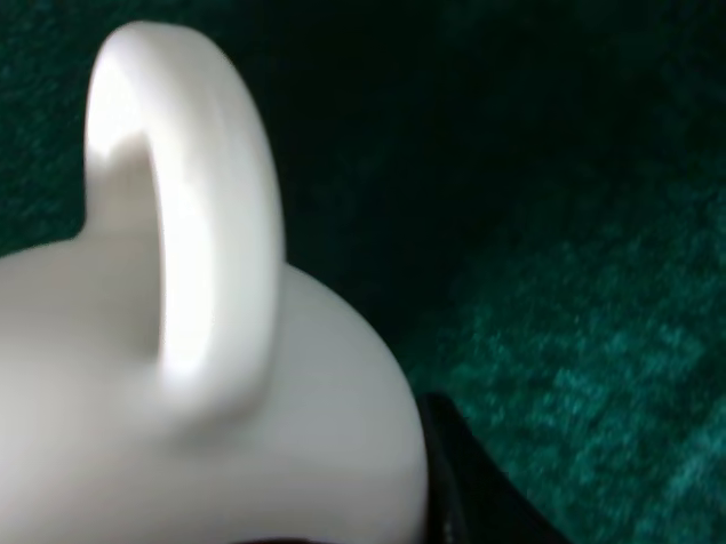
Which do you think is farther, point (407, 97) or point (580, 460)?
point (580, 460)

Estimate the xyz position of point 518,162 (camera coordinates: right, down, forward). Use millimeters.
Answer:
(36, -25, 163)

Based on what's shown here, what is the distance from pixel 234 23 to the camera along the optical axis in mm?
144

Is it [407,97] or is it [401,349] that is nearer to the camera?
[407,97]

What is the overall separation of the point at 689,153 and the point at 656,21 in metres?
0.032

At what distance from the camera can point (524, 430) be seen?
190mm

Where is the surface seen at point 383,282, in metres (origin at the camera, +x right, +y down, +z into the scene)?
(0.005, 0.003, 0.170)

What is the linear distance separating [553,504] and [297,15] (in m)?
0.149

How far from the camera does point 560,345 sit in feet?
0.596

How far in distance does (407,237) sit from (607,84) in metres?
0.057

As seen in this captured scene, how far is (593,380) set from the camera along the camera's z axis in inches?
7.35

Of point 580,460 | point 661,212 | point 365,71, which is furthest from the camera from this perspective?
point 580,460

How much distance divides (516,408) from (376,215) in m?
0.067

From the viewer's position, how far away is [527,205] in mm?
167

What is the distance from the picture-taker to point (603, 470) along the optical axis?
0.651 feet

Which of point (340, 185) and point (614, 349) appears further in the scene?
point (614, 349)

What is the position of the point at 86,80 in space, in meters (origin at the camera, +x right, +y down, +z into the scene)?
(-0.057, -0.039, 0.144)

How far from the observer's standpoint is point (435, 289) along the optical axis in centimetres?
17.2

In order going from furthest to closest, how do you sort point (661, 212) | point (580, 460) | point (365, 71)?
point (580, 460) > point (661, 212) > point (365, 71)

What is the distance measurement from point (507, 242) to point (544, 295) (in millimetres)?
18

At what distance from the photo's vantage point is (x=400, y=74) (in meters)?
0.152

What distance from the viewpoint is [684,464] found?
201mm
